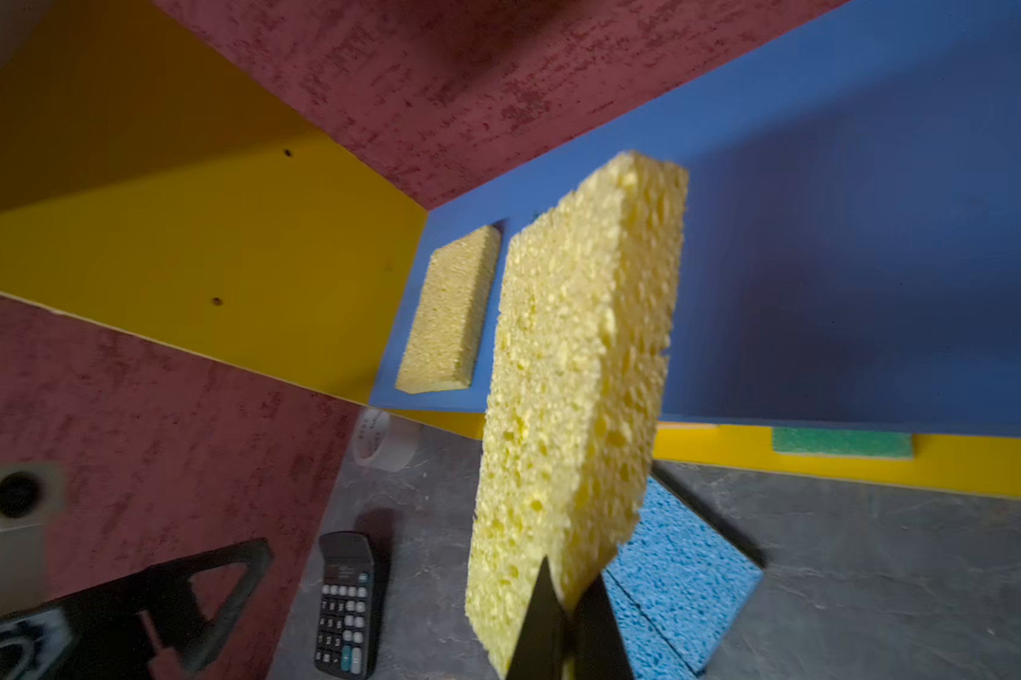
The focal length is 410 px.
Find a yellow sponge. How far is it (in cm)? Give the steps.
Pixel: (438, 362)
Opposite edges: (431, 391), (467, 235)
Apparent size = √((467 - 431)² + (391 - 235)²) = 160 px
Actual size ≈ 12.1 cm
Depth = focal length · actual size / apparent size = 410 · 12.1 / 160 = 31.0 cm
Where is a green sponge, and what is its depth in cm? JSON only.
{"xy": [801, 442], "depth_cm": 24.8}
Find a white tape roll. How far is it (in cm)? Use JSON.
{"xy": [394, 439], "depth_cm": 52.6}
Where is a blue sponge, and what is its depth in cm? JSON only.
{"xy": [681, 574], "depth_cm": 28.1}
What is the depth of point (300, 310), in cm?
33.1
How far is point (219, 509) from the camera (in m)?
0.590
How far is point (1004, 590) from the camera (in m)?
0.199
